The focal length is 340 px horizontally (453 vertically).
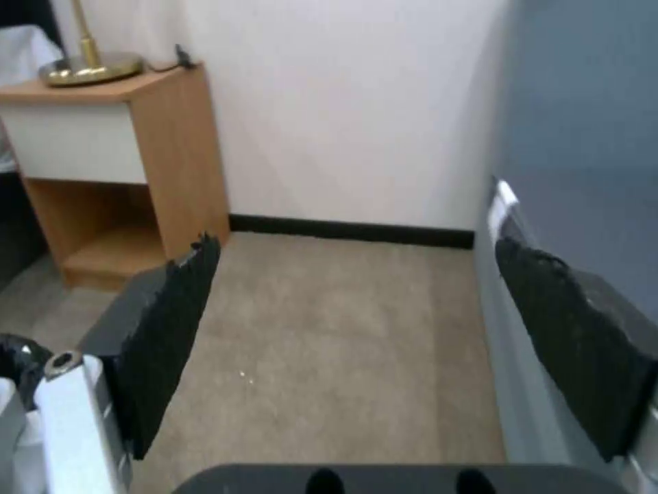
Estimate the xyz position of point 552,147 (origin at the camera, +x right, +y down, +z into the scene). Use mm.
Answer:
(495, -166, 740)

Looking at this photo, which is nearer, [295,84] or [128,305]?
[128,305]

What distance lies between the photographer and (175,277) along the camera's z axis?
3.67 inches

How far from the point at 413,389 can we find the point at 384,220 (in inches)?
18.53

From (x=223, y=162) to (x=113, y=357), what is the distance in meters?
1.130

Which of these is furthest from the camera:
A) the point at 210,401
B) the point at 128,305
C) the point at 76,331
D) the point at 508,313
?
the point at 76,331

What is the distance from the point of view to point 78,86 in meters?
0.795

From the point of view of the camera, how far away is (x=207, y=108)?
1.028 metres

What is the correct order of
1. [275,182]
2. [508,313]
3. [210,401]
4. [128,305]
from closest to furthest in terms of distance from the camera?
[128,305]
[508,313]
[210,401]
[275,182]

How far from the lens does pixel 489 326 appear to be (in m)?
0.743

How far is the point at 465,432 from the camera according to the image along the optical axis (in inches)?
25.79

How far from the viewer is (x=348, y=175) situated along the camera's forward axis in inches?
41.71

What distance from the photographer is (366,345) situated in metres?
0.819

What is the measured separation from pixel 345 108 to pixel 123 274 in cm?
73.8

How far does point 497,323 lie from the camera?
666mm

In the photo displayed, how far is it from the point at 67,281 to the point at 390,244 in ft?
3.303

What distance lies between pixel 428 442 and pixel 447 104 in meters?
0.657

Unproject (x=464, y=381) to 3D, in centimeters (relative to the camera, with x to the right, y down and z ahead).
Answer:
(29.7, 22.3, 73.7)

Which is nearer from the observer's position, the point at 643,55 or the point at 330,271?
the point at 643,55

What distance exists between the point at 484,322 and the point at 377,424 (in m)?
0.333

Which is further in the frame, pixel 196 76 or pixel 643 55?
pixel 196 76

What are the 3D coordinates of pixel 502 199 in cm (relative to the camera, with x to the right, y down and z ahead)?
(32.9, -6.9, 63.8)

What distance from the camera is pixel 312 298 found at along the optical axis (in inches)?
37.22
